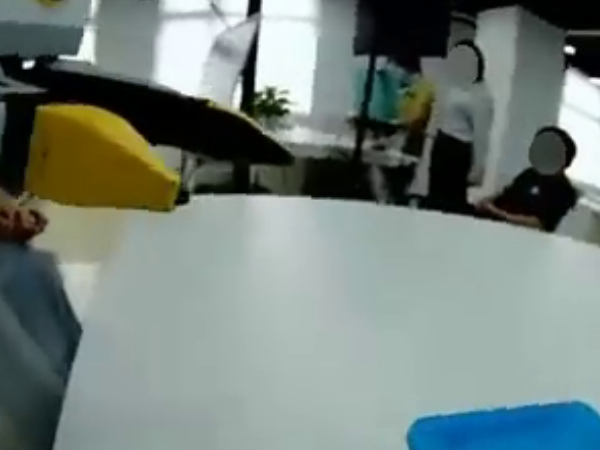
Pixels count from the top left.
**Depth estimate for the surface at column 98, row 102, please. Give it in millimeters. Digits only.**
186

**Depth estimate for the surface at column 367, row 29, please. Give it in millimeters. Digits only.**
1844

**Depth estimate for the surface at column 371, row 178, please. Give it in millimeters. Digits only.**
2393

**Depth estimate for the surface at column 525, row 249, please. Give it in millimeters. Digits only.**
724

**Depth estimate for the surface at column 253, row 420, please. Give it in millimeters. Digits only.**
217

